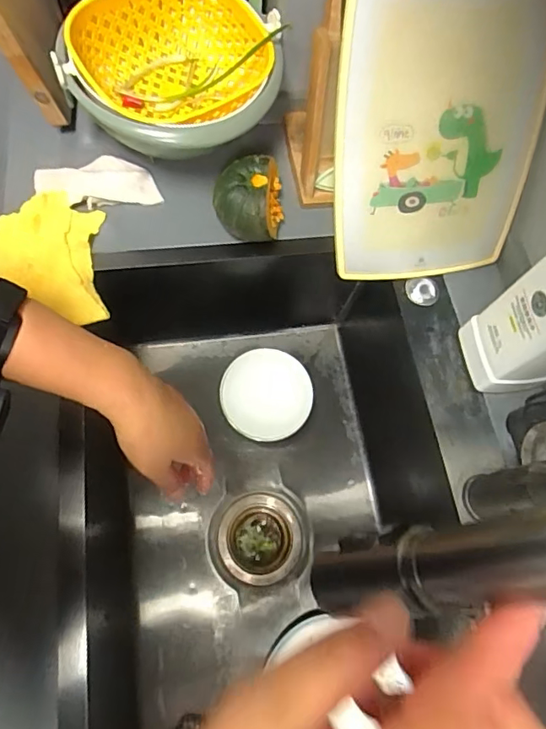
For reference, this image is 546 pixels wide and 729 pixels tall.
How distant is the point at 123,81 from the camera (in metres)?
0.611

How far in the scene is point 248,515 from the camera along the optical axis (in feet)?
2.455

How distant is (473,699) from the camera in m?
0.164

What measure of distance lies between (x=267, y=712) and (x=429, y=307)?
20.92 inches

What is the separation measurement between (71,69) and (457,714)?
610mm

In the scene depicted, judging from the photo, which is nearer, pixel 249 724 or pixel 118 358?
pixel 249 724

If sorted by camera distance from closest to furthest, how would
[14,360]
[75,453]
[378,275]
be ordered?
[14,360]
[75,453]
[378,275]

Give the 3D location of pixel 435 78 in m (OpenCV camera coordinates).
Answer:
(0.163, -0.286, 0.496)

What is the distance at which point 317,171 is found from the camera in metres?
0.613

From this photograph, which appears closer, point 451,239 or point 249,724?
point 249,724

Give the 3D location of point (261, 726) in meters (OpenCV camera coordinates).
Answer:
(-0.004, 0.104, 0.162)

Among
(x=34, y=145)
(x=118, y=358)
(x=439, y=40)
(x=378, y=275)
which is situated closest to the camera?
(x=118, y=358)

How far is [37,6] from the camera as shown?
0.556m

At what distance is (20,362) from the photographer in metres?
0.365

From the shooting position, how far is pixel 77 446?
1.826ft

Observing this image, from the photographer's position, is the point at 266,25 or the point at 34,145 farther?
the point at 34,145

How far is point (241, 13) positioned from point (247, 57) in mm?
53

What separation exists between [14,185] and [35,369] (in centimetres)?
86.6

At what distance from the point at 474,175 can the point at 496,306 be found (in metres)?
0.155

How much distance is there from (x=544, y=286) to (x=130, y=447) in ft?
1.248

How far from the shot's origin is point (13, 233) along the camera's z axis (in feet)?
1.902

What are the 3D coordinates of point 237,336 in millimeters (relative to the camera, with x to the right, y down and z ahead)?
(-55, -46, 801)

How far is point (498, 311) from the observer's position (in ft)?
1.732
